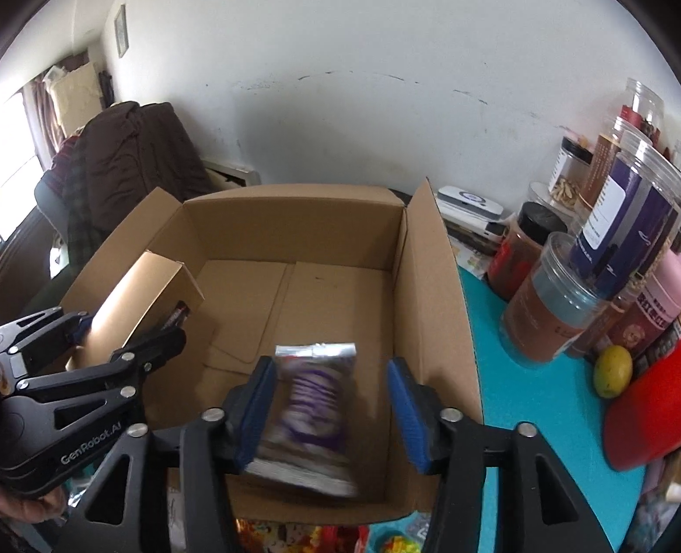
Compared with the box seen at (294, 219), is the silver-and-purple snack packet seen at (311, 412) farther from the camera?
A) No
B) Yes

A

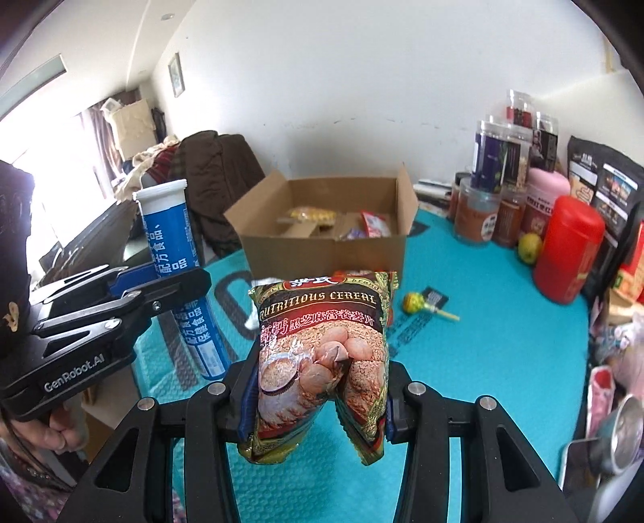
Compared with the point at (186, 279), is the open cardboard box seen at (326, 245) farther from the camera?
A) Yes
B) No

A

